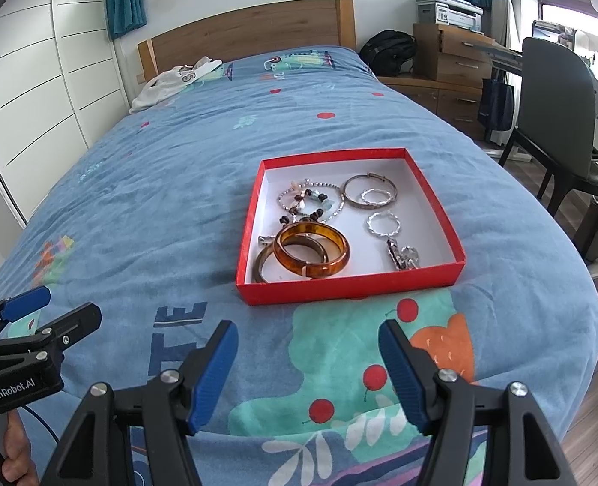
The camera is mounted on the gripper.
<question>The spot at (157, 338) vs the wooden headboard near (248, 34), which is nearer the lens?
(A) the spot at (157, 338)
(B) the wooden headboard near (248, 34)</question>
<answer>A</answer>
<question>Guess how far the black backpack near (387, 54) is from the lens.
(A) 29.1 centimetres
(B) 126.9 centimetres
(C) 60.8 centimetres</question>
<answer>B</answer>
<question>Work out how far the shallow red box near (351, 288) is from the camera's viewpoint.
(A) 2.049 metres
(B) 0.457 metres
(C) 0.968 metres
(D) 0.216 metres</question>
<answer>D</answer>
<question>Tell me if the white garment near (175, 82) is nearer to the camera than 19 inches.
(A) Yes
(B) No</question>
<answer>B</answer>
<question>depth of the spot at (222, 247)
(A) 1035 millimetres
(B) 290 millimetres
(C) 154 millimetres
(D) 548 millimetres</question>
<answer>B</answer>
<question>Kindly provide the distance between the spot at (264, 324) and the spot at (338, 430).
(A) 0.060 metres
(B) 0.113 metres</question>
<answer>B</answer>
